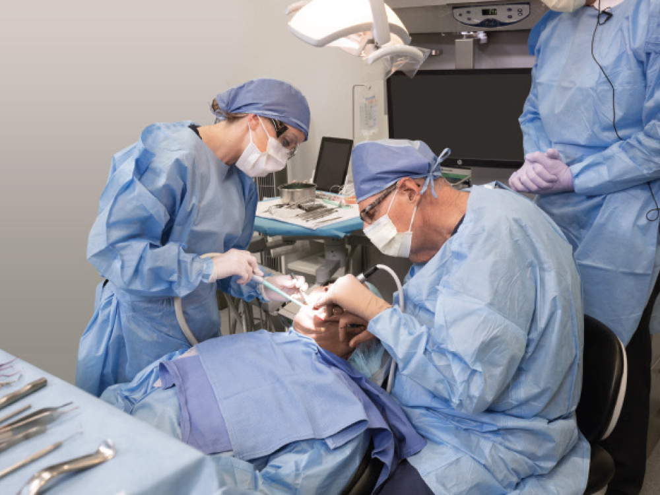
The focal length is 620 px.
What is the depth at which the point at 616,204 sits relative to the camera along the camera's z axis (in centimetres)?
177

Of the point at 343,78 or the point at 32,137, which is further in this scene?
the point at 343,78

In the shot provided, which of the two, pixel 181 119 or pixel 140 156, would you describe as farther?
pixel 181 119

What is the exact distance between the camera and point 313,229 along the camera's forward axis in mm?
2590

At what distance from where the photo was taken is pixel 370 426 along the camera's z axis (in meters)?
1.29

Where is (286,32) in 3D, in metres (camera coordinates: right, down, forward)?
(-0.25, -1.22, 3.53)

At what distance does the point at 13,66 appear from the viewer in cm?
258

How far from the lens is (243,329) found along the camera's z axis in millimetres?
2793

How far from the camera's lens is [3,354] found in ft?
3.62

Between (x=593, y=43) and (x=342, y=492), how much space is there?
1419 mm

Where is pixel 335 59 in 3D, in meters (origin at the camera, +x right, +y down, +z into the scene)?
(0.03, -1.03, 3.39)

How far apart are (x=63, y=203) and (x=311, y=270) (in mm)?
1189

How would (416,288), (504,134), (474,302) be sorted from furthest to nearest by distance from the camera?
(504,134) → (416,288) → (474,302)

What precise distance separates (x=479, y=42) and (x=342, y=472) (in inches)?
87.8

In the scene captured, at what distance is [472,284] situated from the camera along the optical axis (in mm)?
1269

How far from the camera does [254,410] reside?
4.22 ft

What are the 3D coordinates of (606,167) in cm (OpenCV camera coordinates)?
(77, -22, 173)

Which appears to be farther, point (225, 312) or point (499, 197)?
point (225, 312)

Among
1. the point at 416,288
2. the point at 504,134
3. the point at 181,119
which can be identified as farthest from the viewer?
the point at 181,119

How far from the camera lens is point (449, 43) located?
296cm

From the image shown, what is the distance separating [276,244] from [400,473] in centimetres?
170

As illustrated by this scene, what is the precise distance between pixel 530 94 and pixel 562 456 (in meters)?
1.20

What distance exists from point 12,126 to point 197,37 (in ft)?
3.47
